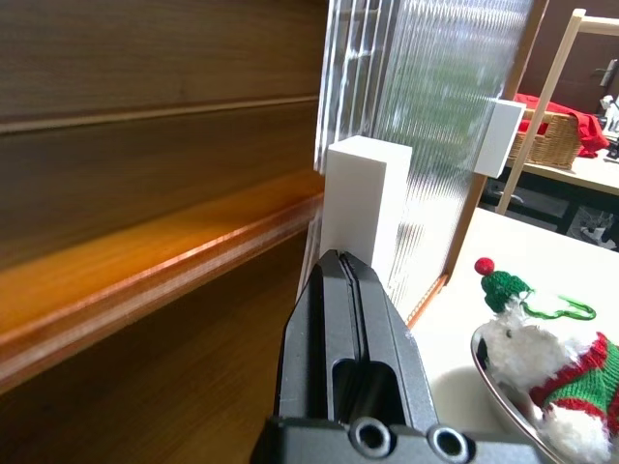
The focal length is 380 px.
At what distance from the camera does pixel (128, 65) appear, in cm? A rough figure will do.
10 centimeters from the camera.
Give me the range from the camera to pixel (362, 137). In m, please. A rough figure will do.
Estimated at 0.11 meters.
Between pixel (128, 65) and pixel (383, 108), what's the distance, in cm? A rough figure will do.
It comes to 7 centimeters.
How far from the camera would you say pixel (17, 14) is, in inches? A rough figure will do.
Estimated at 3 inches.
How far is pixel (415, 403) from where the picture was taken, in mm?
Looks like 63 millimeters.
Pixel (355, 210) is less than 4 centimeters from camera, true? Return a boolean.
false
